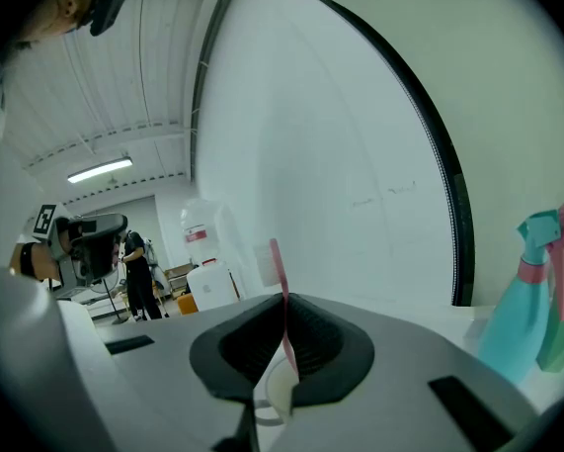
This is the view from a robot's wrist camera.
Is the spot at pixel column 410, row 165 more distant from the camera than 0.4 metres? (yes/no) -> No
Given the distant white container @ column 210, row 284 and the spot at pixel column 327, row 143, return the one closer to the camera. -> That's the spot at pixel column 327, row 143.
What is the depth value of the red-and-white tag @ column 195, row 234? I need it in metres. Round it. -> It's 0.99 metres away.
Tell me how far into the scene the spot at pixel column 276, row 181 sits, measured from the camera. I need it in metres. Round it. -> I'd say 0.45 metres.
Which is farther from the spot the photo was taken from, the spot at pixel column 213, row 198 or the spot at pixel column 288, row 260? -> The spot at pixel column 213, row 198, by depth.
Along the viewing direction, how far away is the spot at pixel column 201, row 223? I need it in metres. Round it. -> 1.03 metres.
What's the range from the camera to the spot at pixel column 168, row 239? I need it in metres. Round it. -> Maybe 3.01 metres.
